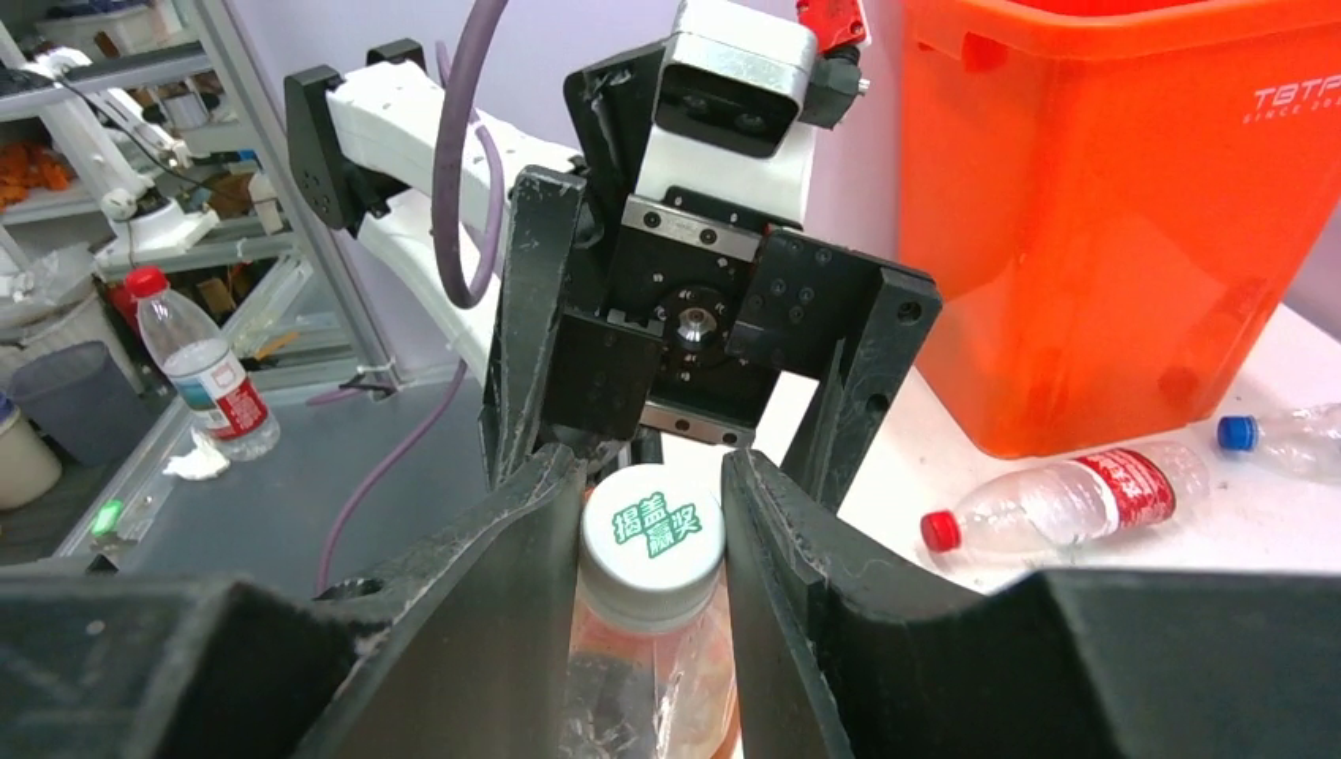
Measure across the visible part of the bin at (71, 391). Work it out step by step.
Real size: about 28.4 cm
Edge pixels: (44, 431), (125, 378)
Apparent size = sqrt((125 - 44)^2 + (431 - 378)^2) = 97 px
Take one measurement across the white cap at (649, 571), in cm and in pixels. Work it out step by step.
Real size: about 3.3 cm
Edge pixels: (646, 633), (657, 465)
Apparent size = sqrt((657 - 646)^2 + (633 - 465)^2) = 168 px
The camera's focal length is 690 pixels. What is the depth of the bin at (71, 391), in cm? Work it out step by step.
Distance from the camera = focal length * real size / apparent size = 690 * 28.4 / 97 = 202.0 cm
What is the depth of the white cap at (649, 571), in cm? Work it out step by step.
Distance from the camera = focal length * real size / apparent size = 690 * 3.3 / 168 = 13.6 cm
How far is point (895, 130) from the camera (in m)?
0.717
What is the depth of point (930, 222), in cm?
62.7
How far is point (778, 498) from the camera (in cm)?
11.0
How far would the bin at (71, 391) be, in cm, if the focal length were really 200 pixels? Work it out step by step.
Distance from the camera = focal length * real size / apparent size = 200 * 28.4 / 97 = 58.6 cm
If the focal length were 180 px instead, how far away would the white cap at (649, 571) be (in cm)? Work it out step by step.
Distance from the camera = focal length * real size / apparent size = 180 * 3.3 / 168 = 3.5 cm
